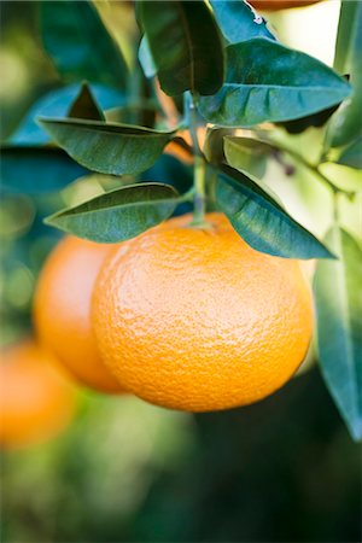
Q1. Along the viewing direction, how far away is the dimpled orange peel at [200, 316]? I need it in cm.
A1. 39.3 centimetres.

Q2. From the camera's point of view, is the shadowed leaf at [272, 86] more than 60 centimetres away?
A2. No.

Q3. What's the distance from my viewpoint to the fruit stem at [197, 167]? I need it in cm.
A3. 41.6 centimetres.

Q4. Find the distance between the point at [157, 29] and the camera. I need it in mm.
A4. 343 millimetres.

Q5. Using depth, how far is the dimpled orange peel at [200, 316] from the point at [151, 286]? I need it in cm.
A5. 2.1 centimetres.

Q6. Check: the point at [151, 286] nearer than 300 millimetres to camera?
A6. No.

